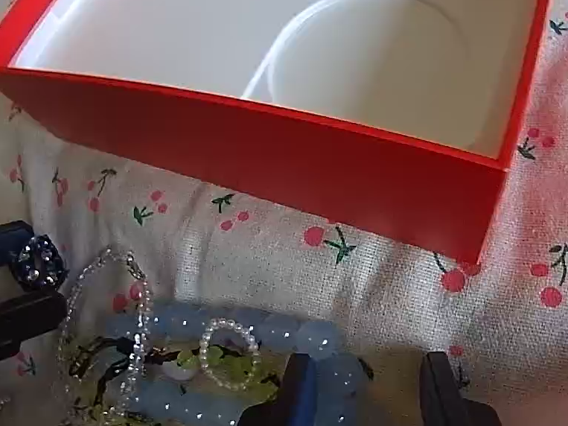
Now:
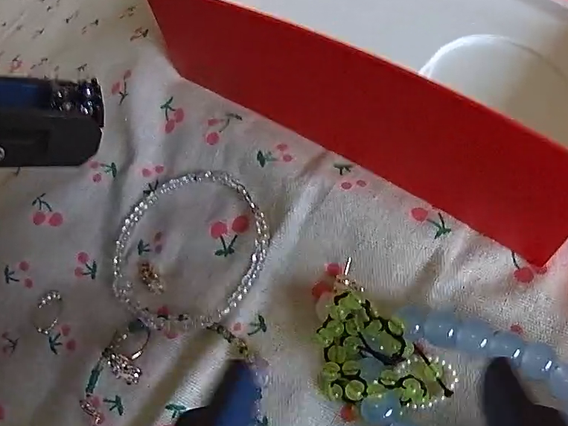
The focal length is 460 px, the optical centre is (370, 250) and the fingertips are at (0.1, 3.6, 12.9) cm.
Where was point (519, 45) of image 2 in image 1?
out of view
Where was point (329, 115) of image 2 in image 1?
[192, 150]
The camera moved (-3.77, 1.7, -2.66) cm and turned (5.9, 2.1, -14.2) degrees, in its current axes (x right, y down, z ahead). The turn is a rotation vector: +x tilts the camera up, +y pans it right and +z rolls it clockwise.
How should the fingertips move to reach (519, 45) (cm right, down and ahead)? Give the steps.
Match in image 1: out of view, so can't triangulate
Estimated depth ≈ 14.4 cm
Right of the camera ≈ 5.2 cm
Down from the camera ≈ -7.2 cm
From the fingertips = (right, down, depth) − fingertips = (5.2, -7.2, 14.4) − (0.1, 3.6, 12.9) = (5.1, -10.8, 1.5) cm
Would the fingertips close on that exact spot? no
